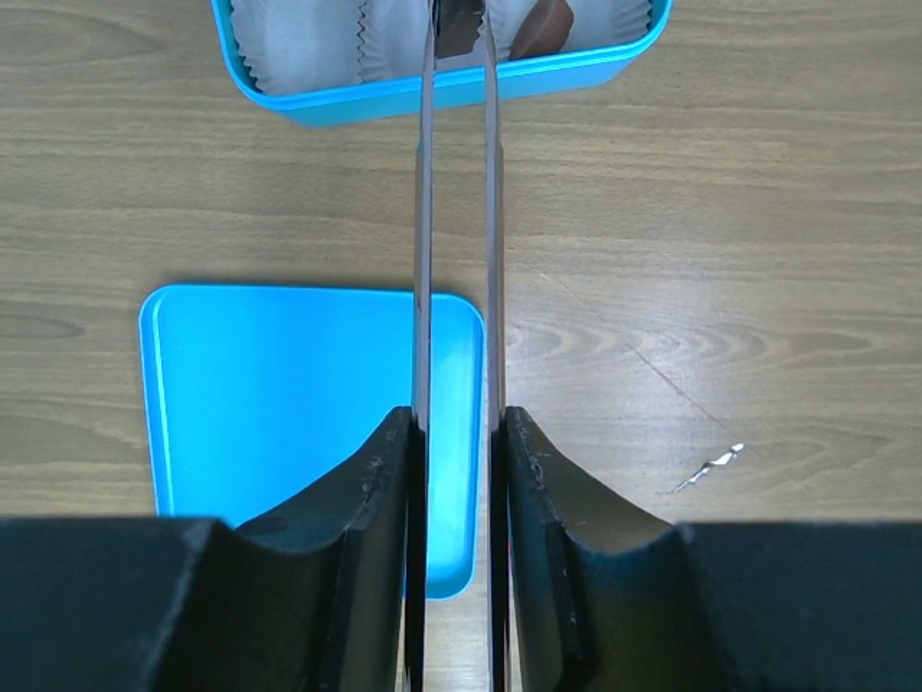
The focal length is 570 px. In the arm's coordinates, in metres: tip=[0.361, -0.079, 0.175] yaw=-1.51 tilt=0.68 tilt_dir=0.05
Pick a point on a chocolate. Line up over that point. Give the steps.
Chocolate: pixel (542, 35)
Going straight down, the gripper lands at: (457, 321)
Error right in the picture ≈ 0.041 m
Error up in the picture ≈ 0.138 m
Picture right, in the arm's axes = (cos(yaw), sin(yaw)) = (cos(-1.51), sin(-1.51)) = (0.061, -0.998)
Picture up, in the arm's axes = (-sin(yaw), cos(yaw)) = (0.998, 0.061)
Move = error right × picture right + error up × picture up = 0.041 × (0.061, -0.998) + 0.138 × (0.998, 0.061) = (0.140, -0.033) m
Target = tip + move = (0.361, -0.079) + (0.140, -0.033) = (0.501, -0.112) m
Length of the move = √(0.140² + (-0.033)²) = 0.144 m
Already lined up (within 0.02 m)? 0.144 ≥ 0.02, so no
